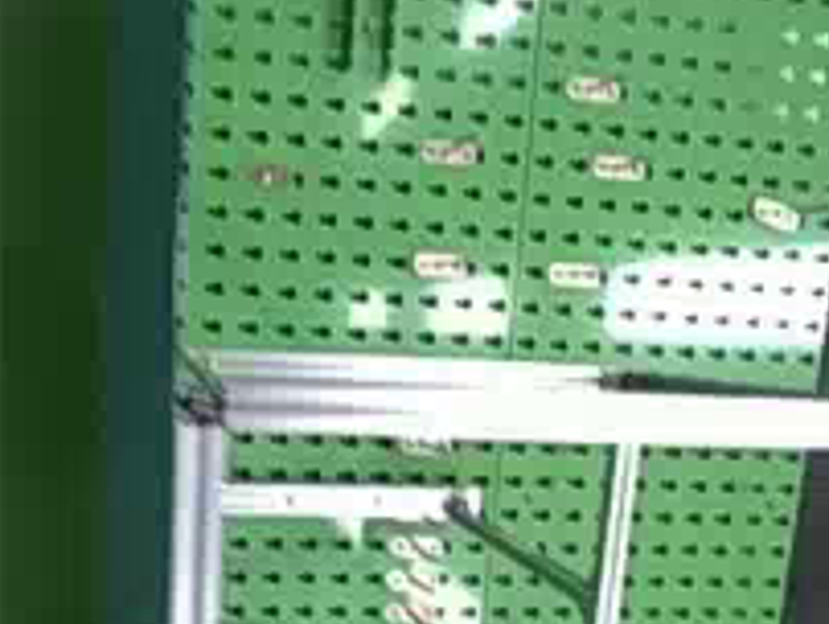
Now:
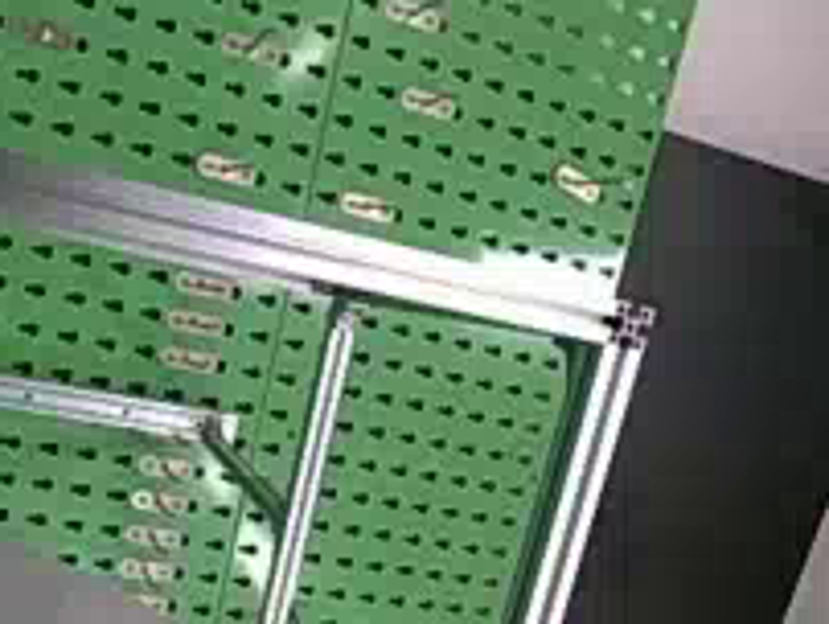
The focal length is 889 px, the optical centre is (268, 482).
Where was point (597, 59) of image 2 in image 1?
[778, 92]
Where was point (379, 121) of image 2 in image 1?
[575, 193]
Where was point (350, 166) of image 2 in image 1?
[553, 239]
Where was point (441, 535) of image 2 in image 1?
[683, 573]
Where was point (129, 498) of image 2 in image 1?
[386, 580]
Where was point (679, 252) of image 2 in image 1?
out of view
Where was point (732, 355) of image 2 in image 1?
out of view
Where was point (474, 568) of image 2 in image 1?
[720, 601]
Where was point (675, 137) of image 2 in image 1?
out of view
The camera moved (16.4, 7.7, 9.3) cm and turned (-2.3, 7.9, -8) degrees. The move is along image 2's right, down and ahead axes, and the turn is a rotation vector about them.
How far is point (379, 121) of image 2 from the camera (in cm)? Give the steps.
In image 1: (575, 193)
Lens distortion: small
With the camera's turn undone = (575, 193) rotated by (2.3, -7.9, 8) degrees = (485, 202)
Disparity in x = 485 − 379 = 106 px
Pixels from centre = 485 − 268 = 217 px
Depth = (focal length × move right − pixels from centre × move ahead) / disparity = (889 × 16.4 − 217 × 9.3) / 106 = (14579.6 − 2018.1) / 106 = 12561.5 / 106 = 118.5 cm
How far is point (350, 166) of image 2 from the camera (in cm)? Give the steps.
In image 1: (553, 239)
Lens distortion: small
With the camera's turn undone = (553, 239) rotated by (2.3, -7.9, 8) degrees = (458, 243)
Disparity in x = 458 − 350 = 108 px
Pixels from centre = 458 − 268 = 190 px
Depth = (focal length × move right − pixels from centre × move ahead) / disparity = (889 × 16.4 − 190 × 9.3) / 108 = (14579.6 − 1767) / 108 = 12812.6 / 108 = 118.6 cm
